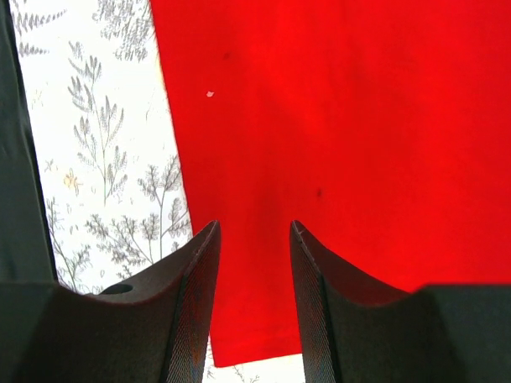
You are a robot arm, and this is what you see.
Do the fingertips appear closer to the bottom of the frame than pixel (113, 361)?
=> No.
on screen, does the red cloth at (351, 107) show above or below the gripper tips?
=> The red cloth at (351, 107) appears above the gripper tips in the image.
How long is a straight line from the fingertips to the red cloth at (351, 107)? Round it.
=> I'd put it at 11 centimetres.
